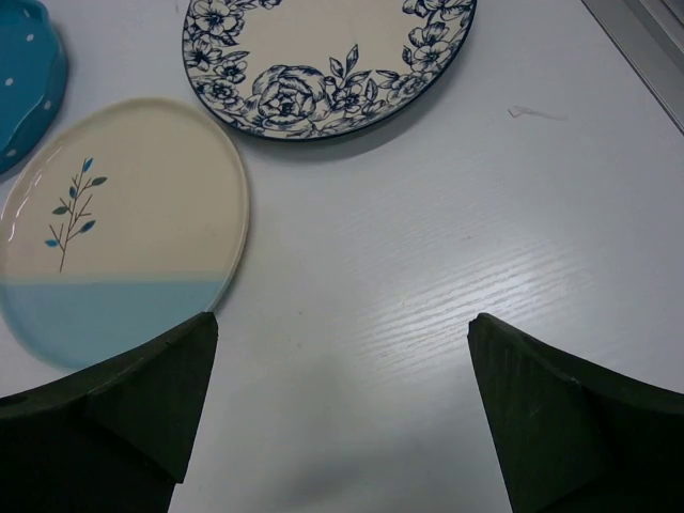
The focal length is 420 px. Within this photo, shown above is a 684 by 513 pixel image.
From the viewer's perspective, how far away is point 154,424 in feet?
0.330

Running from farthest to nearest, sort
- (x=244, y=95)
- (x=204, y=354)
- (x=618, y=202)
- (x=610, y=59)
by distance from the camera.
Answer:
(x=244, y=95) > (x=610, y=59) > (x=618, y=202) > (x=204, y=354)

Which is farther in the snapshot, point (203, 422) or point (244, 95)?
point (244, 95)

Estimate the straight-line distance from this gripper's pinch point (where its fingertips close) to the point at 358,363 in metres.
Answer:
0.109

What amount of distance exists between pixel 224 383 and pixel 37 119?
0.276 m

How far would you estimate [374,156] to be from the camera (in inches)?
11.11

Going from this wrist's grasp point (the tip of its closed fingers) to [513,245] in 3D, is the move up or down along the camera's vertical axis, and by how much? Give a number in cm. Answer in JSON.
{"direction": "up", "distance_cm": 3.1}

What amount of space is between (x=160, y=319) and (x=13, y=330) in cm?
11.8

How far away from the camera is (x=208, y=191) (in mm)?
297

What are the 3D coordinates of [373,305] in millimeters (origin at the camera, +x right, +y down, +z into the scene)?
(14, 26, 257)

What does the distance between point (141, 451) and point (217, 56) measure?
312mm

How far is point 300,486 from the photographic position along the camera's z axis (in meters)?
0.240

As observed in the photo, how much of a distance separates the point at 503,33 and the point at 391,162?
12.0 centimetres

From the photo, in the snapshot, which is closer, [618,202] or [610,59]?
[618,202]

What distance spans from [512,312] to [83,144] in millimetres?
342

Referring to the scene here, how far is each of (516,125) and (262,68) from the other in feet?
0.622

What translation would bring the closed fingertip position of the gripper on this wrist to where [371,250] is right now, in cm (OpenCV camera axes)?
(1.6, -2.9, 11.7)

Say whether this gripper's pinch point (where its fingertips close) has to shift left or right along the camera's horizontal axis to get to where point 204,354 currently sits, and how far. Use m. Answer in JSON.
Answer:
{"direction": "left", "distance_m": 0.044}

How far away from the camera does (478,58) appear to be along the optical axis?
28.5 centimetres

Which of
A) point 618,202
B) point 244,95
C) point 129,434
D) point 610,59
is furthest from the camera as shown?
point 244,95

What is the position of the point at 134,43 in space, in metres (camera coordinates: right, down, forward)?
(-0.184, -0.186, 0.355)

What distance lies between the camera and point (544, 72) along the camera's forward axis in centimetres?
27.2

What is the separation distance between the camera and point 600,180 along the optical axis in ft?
0.813

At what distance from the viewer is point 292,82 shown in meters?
0.306

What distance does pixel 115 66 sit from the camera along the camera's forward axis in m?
0.353

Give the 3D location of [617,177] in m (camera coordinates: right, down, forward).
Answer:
(0.158, -0.050, 0.246)
